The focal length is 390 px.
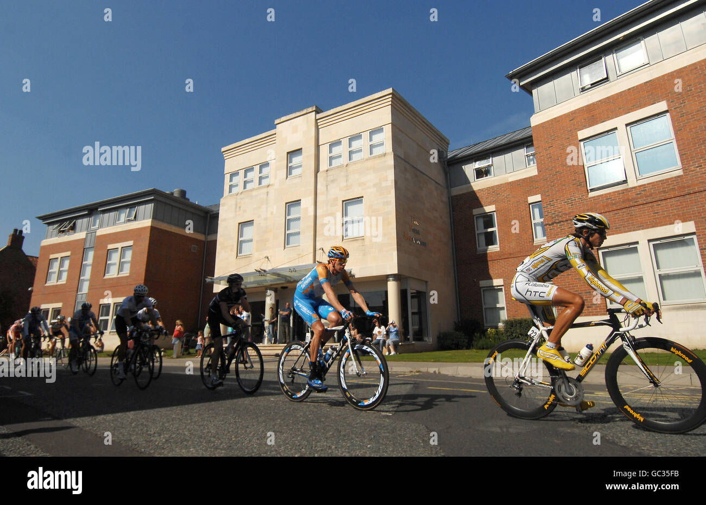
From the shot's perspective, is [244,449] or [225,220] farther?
[225,220]

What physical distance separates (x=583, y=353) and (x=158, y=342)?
27.0m

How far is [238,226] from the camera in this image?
942 inches

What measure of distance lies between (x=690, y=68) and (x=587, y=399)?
13.1 m

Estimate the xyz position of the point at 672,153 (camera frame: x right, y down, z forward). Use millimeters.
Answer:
(10278, -3175, 12508)

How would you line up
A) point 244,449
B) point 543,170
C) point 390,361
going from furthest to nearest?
point 543,170 > point 390,361 > point 244,449

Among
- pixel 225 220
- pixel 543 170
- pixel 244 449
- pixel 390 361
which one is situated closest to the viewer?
pixel 244 449

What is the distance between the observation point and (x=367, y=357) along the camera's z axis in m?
4.45

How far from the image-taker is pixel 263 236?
22.5m

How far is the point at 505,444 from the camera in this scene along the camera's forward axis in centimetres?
308

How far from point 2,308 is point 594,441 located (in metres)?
43.0

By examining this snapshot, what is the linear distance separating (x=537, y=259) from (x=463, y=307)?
59.6 feet

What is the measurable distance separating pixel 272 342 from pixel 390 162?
11.0 m

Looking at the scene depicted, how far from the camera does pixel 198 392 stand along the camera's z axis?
6383mm

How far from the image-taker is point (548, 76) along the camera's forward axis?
15.9 meters

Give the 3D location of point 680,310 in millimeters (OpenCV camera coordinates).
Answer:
(9846, 1738, 11664)

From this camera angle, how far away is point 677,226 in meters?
12.1

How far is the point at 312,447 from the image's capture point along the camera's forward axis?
3.06m

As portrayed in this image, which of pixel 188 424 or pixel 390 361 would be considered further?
pixel 390 361

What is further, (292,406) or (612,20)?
(612,20)

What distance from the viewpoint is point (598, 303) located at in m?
13.1

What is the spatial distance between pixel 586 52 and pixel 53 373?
20180 mm

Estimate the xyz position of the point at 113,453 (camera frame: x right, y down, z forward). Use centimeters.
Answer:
(-191, 159, 309)
